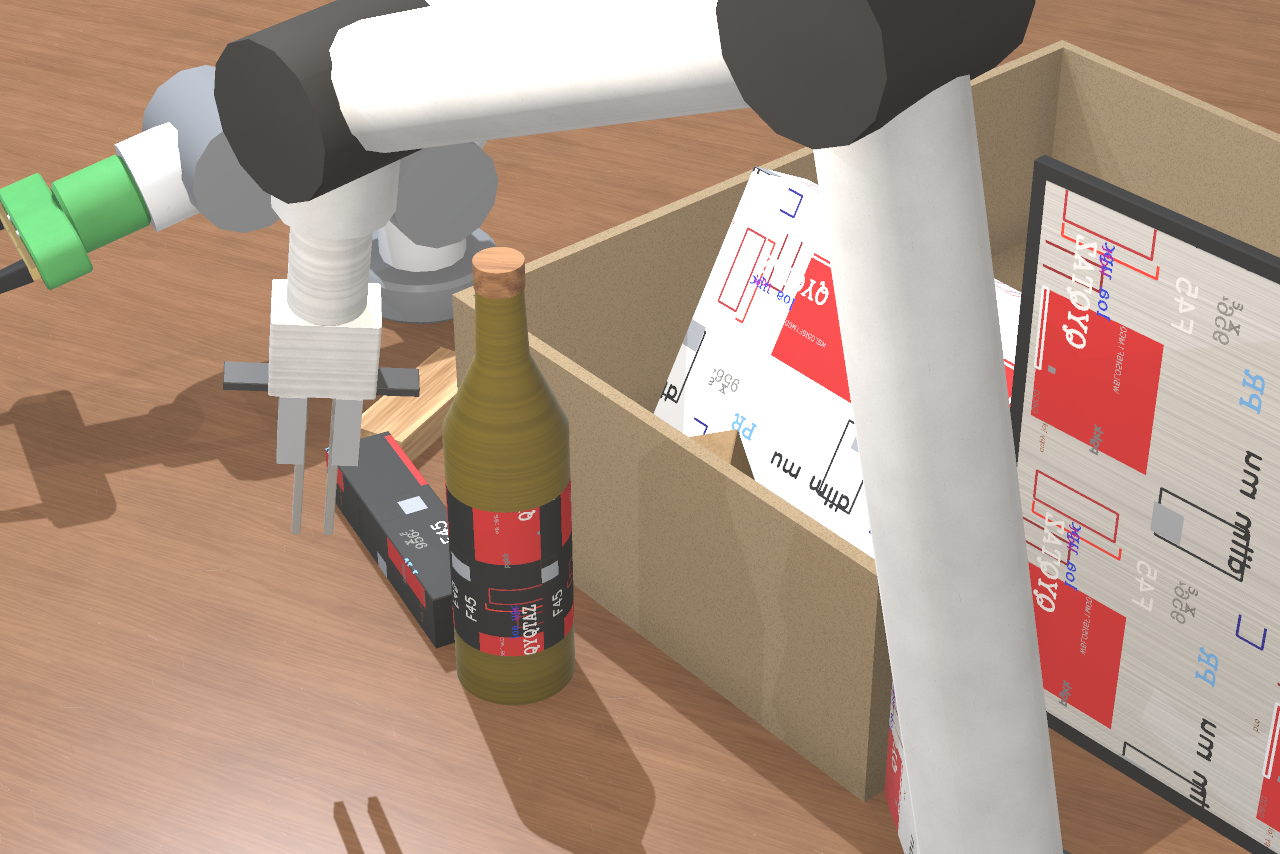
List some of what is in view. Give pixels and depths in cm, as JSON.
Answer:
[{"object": "bottle", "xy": [508, 504], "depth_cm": 144.1}]

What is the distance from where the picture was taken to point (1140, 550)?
1.281 meters

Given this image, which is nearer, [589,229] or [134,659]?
[134,659]

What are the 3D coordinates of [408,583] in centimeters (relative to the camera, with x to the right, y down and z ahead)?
(-15.1, 10.2, 159.2)

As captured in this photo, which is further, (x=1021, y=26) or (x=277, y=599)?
(x=277, y=599)

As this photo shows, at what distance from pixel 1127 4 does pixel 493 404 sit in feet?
3.913

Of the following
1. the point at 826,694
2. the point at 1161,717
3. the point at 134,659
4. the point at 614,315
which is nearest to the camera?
the point at 1161,717

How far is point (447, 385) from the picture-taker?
1787 mm

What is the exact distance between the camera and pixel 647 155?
2.134m

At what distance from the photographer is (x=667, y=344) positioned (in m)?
1.762

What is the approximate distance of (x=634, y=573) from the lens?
156.3 centimetres

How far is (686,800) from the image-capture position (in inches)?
57.34

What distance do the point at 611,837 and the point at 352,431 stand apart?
0.932ft

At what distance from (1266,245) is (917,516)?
0.901 meters

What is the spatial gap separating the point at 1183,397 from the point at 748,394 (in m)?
0.491

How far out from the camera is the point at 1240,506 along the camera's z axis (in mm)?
1215

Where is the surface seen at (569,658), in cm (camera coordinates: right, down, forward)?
(-4.5, 14.6, 153.8)

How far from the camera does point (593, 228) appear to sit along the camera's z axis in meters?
2.027
